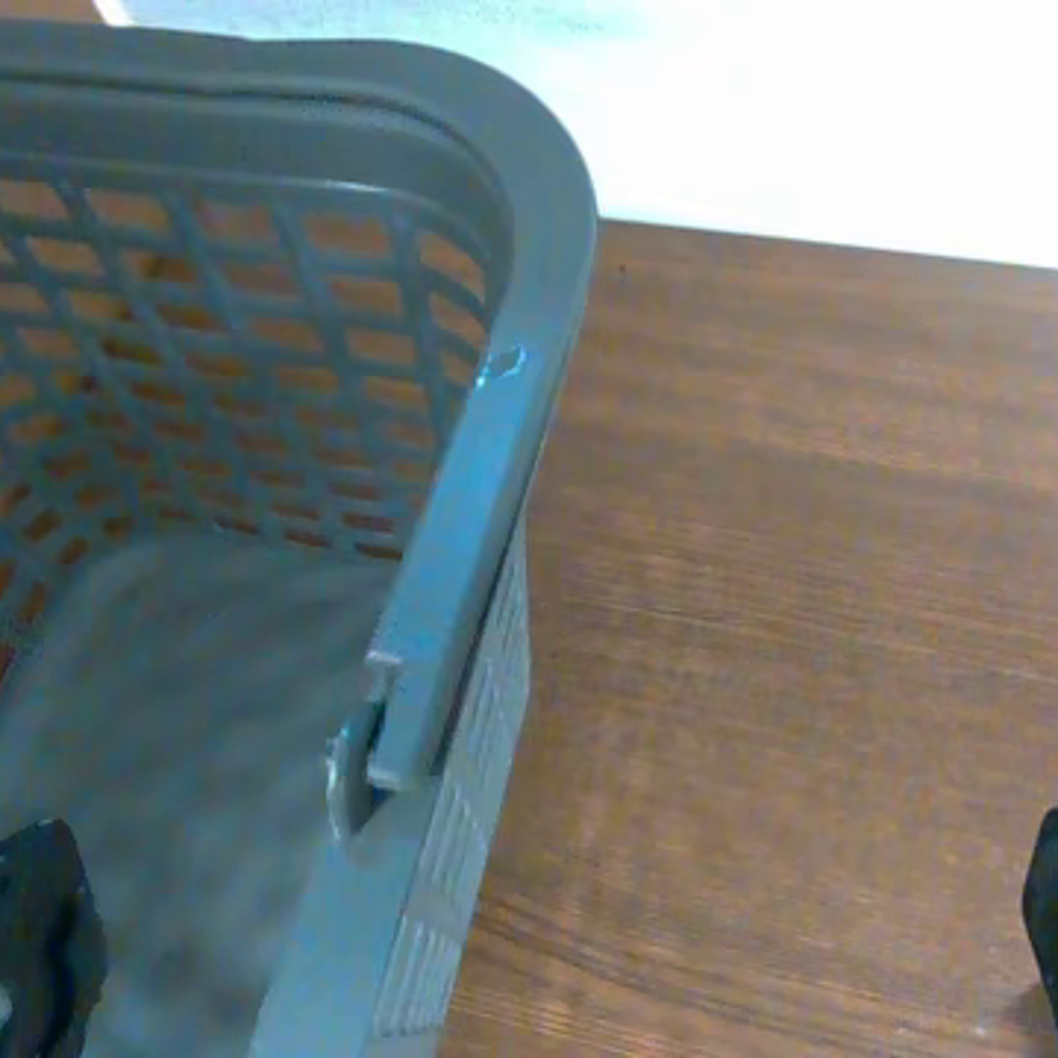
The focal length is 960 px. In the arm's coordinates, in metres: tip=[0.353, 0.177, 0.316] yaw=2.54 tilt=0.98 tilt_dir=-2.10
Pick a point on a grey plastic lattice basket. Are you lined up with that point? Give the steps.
Grey plastic lattice basket: at (101, 298)
Going straight down, the gripper lands at: (651, 1024)
Error right in the picture: about -0.179 m
Error up in the picture: about 0.219 m
Picture right, in the arm's axes = (cos(yaw), sin(yaw)) = (cos(2.54), sin(2.54)) = (-0.824, 0.566)
Picture up, in the arm's axes = (-sin(yaw), cos(yaw)) = (-0.566, -0.824)
Move = error right * picture right + error up * picture up = -0.179 * (-0.824, 0.566) + 0.219 * (-0.566, -0.824) = (0.024, -0.282) m
New position = tip + move = (0.353, 0.177) + (0.024, -0.282) = (0.377, -0.105) m
Distance to move = sqrt(0.024^2 + (-0.282)^2) = 0.283 m
Lined up (within 0.02 m)? 0.283 >= 0.02, so no
